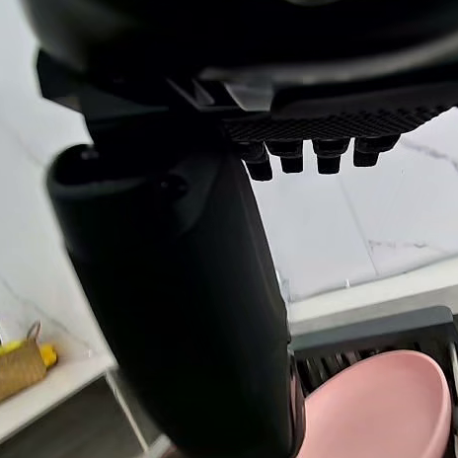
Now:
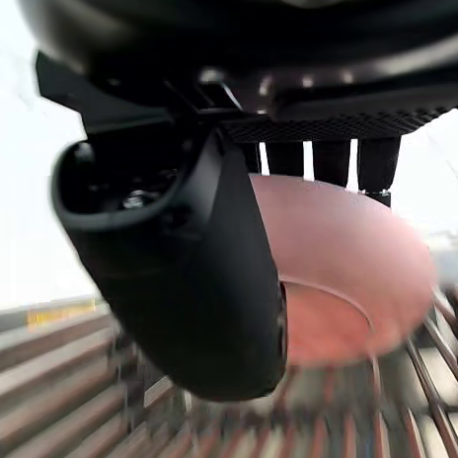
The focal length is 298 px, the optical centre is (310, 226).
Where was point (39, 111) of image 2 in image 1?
hidden
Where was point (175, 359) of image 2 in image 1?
on the gripper
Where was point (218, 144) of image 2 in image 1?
on the gripper
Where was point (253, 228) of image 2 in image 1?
on the gripper
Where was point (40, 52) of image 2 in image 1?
on the gripper
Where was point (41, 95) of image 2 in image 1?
on the gripper
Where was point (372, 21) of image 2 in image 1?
on the gripper
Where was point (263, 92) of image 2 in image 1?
on the gripper
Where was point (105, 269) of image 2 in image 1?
on the gripper
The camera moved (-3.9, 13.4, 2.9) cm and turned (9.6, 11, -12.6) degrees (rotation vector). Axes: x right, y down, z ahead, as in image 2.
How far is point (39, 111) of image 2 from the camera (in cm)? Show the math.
Match in image 1: hidden, so can't triangulate
Depth by eye ≈ 54.4 cm
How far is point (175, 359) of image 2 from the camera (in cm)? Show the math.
Match in image 1: it moves with the camera, so can't triangulate
Depth by eye ≈ 6.4 cm
